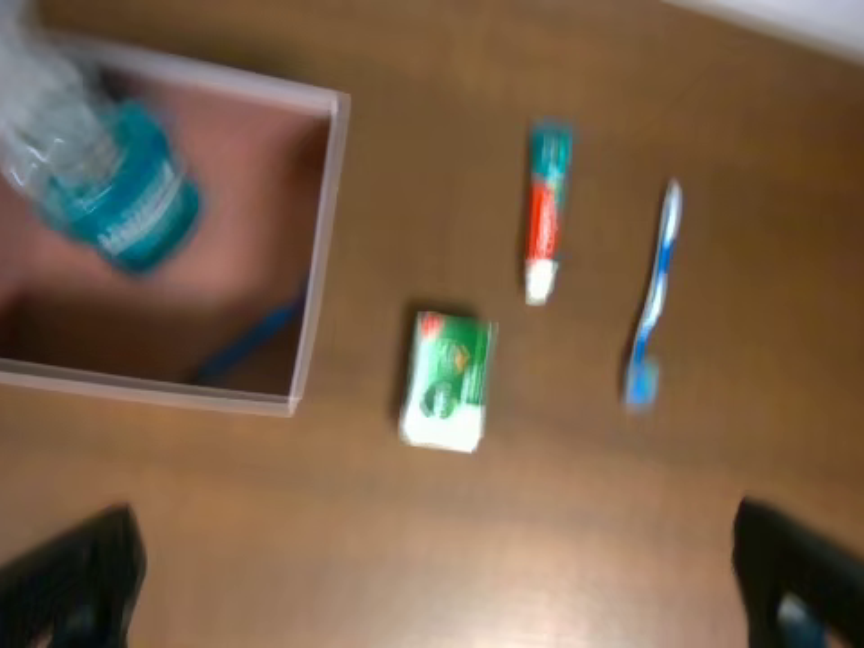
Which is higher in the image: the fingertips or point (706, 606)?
The fingertips.
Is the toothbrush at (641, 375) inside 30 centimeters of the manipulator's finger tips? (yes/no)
No.
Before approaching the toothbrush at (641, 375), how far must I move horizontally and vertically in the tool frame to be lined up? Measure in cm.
17.3 right, 16.2 down
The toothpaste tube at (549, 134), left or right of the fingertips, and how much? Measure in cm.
10.2 right
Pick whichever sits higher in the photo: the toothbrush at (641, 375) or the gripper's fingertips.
The toothbrush at (641, 375).
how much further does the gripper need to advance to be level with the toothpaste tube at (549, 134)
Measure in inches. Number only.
17.1
